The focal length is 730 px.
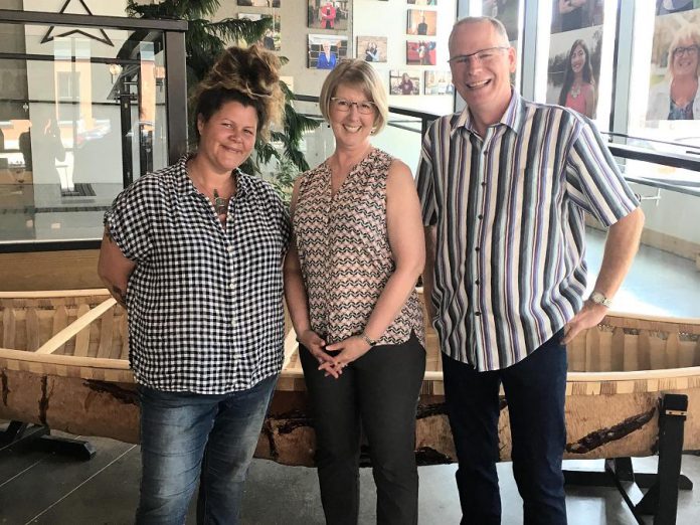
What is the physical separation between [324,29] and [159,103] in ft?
19.8

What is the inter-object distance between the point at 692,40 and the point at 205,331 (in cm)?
455

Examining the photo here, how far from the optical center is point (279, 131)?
604 centimetres

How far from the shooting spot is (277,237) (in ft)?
5.92

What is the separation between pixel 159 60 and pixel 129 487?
1.94m

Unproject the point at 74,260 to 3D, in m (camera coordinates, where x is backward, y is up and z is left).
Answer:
(-4.03, 0.01, 1.52)

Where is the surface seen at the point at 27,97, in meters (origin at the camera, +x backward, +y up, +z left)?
(-3.93, 0.89, 1.73)

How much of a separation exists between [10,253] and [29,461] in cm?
126

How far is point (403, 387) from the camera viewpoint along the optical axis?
1822 millimetres

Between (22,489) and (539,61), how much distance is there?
5.95 metres

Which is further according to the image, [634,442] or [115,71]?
[115,71]

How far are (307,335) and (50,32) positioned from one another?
2659 millimetres

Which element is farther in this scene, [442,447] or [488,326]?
[442,447]

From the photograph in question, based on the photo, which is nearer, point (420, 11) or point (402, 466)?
point (402, 466)

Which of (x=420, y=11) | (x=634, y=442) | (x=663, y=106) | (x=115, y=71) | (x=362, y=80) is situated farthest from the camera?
(x=420, y=11)

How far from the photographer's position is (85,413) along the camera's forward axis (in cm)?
246

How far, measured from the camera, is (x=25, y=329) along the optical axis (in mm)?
3199

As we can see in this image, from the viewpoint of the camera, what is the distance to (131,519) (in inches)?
106

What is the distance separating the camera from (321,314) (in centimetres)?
185

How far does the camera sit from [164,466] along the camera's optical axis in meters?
1.68

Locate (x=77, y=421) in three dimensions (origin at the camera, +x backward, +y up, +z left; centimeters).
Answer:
(-249, -54, 93)

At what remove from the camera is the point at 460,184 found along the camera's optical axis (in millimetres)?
1840

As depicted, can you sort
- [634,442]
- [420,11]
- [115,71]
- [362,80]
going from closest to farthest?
[362,80] < [634,442] < [115,71] < [420,11]
